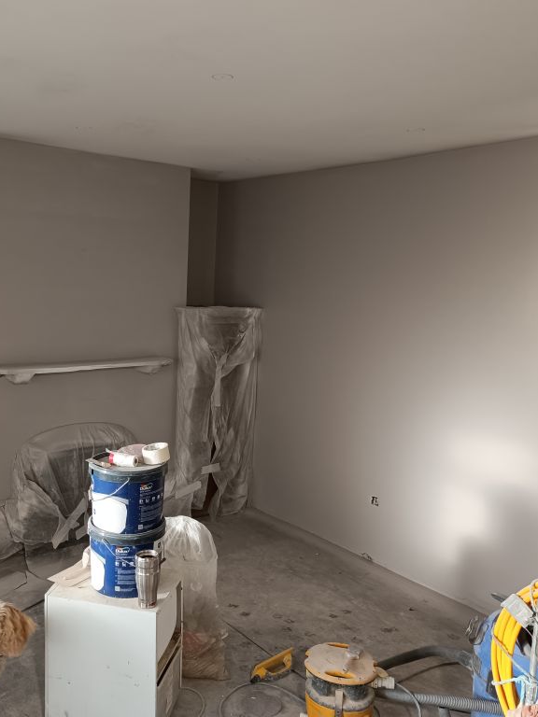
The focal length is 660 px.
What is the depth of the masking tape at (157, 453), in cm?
250.3
